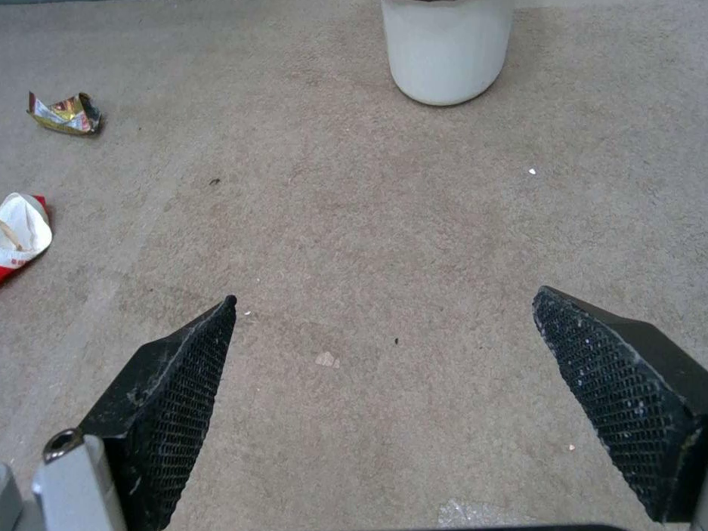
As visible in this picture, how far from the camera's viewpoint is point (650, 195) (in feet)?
1.415

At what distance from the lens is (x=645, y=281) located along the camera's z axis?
385 mm

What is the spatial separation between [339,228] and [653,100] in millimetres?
450

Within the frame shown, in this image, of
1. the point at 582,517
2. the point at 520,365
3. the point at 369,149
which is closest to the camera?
the point at 582,517

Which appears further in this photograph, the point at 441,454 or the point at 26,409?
the point at 26,409

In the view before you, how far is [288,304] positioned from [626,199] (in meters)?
0.423

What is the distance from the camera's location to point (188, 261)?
545 millimetres

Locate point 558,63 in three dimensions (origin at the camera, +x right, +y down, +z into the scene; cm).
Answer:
(31.9, -23.7, 57.0)

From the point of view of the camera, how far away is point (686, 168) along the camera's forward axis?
0.439 m

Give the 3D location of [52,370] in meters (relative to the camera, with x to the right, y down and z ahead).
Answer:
(-0.423, 0.111, 0.511)

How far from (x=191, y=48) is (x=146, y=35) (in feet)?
0.593

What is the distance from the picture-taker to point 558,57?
0.576 meters

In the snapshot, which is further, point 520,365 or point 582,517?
point 520,365

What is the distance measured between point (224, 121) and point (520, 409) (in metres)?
0.610

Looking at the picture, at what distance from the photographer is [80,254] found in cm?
60.8

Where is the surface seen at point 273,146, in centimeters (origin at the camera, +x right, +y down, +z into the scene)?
(-13.4, -14.9, 61.7)

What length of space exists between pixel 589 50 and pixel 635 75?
2.89 inches

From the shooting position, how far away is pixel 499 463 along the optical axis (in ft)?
1.094

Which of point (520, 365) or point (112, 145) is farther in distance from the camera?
point (112, 145)

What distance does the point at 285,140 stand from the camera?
620 millimetres

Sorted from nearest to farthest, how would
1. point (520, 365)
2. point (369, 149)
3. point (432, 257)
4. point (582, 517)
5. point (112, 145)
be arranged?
point (582, 517) → point (520, 365) → point (432, 257) → point (369, 149) → point (112, 145)

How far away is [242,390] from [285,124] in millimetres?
364

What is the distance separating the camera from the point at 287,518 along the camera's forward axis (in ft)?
1.148
